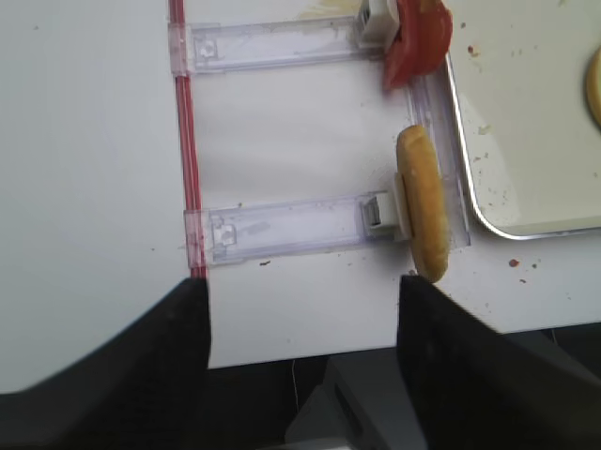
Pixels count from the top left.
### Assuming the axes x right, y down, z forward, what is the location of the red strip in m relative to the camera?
(-0.084, -0.086, 0.327)

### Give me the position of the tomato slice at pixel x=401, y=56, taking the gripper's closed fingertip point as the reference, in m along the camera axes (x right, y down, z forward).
(0.062, -0.120, 0.170)

